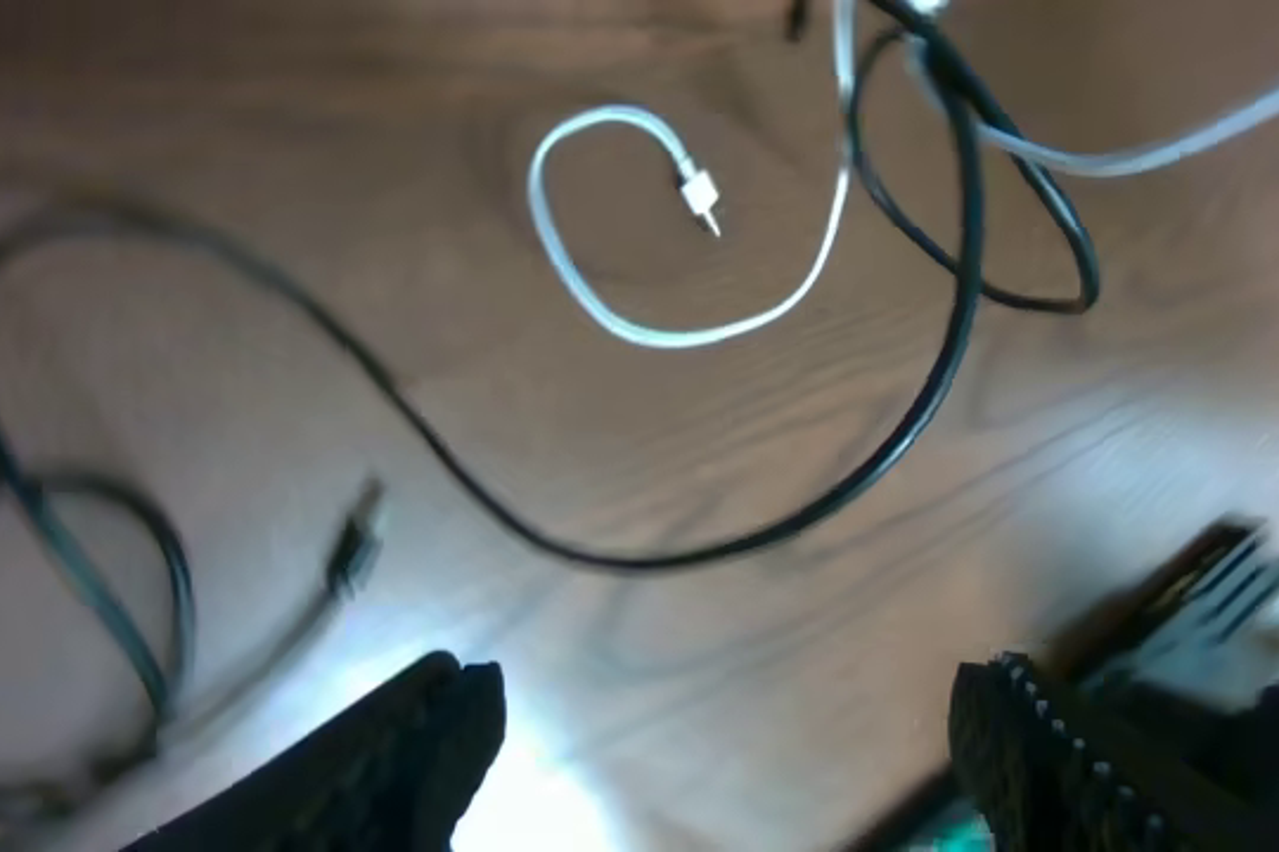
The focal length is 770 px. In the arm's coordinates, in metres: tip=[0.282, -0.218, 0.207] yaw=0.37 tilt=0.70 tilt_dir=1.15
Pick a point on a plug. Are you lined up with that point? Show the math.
Plug: at (702, 192)
Where the gripper would land if lowered vertically: (424, 521)
Gap right in the image: about 0.110 m
Gap up in the image: about 0.137 m
Image right, in the arm's axes = (cos(yaw), sin(yaw)) = (cos(0.37), sin(0.37)) = (0.932, 0.362)
Image up, in the arm's axes = (-sin(yaw), cos(yaw)) = (-0.362, 0.932)
Move = gap right * image right + gap up * image up = 0.110 * (0.932, 0.362) + 0.137 * (-0.362, 0.932) = (0.053, 0.168) m
Goal = tip + move = (0.282, -0.218) + (0.053, 0.168) = (0.335, -0.050) m
Distance to move = sqrt(0.053^2 + 0.168^2) = 0.176 m
Lined up (within 0.02 m)? 0.176 >= 0.02, so no
